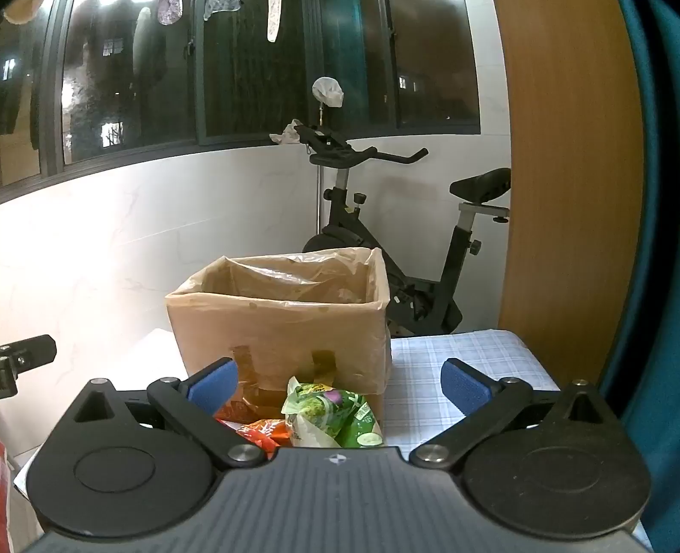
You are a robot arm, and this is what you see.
Question: For this image, is the camera closer to the checked cloth at (485, 353) or not, when compared with the point at (192, 109)? Return a boolean.
Answer: true

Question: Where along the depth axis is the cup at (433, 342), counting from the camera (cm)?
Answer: I can't find the cup in this picture.

Question: does the lined box exceed 30 cm in distance from the camera
Return a boolean.
Answer: true

